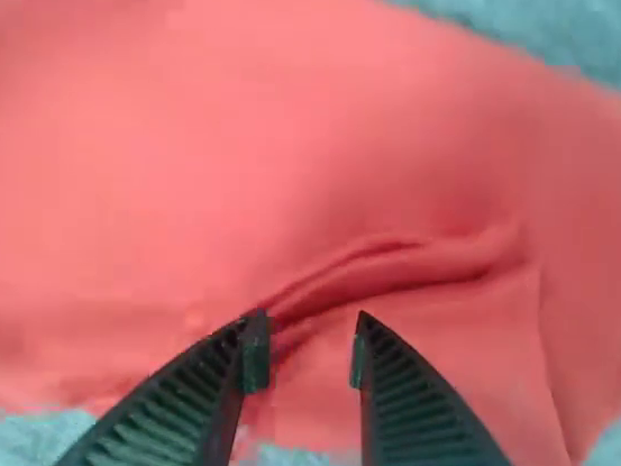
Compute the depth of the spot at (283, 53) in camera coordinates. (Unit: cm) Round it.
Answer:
It's roughly 14 cm from the lens.
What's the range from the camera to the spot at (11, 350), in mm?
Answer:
Roughly 156 mm.
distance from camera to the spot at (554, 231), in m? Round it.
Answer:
It's 0.16 m away.
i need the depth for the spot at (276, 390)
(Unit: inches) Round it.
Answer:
Roughly 6 in from the viewpoint.
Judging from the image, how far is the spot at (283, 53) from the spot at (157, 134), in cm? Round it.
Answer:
They're about 4 cm apart.
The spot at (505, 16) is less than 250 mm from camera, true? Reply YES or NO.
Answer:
YES
